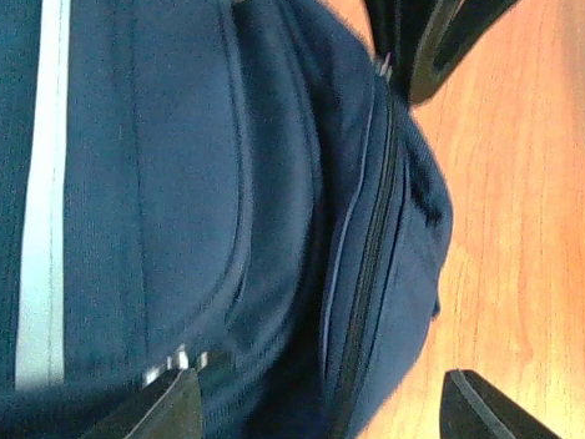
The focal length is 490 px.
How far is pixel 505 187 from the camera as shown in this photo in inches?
9.83

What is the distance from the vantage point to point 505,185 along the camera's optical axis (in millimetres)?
251

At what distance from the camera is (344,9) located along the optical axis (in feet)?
1.063

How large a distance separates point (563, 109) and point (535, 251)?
11.2 centimetres

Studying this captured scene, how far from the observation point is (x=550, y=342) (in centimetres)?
20.3

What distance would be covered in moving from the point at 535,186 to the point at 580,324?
7.7cm

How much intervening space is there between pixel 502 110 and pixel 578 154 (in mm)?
49

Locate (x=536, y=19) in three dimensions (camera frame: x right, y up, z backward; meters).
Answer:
(0.175, 0.144, -0.340)

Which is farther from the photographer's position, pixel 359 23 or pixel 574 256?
pixel 359 23

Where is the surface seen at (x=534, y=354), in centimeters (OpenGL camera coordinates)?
(10.3, -5.7, -20.0)

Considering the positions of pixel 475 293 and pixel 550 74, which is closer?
pixel 475 293

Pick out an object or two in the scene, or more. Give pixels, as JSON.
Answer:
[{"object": "zipper track", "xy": [366, 261]}]

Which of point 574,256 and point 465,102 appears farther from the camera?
point 465,102

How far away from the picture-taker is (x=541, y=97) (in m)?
0.292

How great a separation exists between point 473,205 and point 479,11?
0.340ft

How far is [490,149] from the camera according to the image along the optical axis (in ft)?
0.866

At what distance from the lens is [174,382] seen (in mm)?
86

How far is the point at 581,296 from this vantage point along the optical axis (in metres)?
0.217
